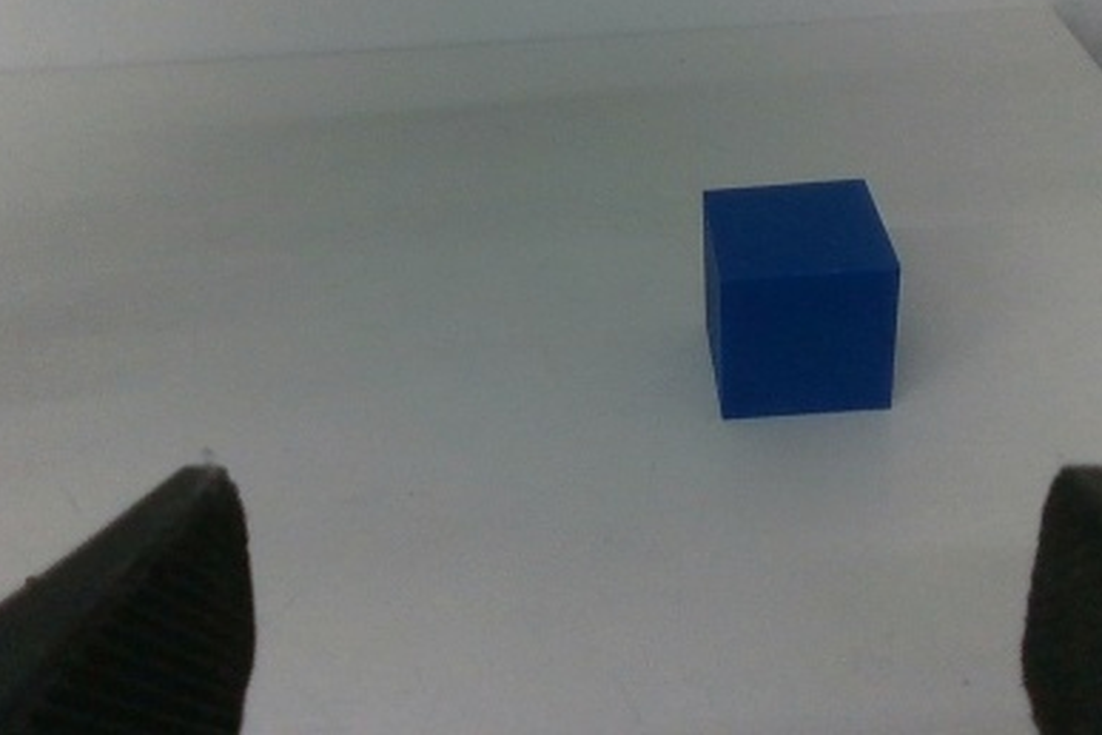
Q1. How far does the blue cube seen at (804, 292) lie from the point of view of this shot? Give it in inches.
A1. I'd estimate 14.1 inches.

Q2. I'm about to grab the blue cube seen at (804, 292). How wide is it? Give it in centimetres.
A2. Around 5.3 centimetres across.

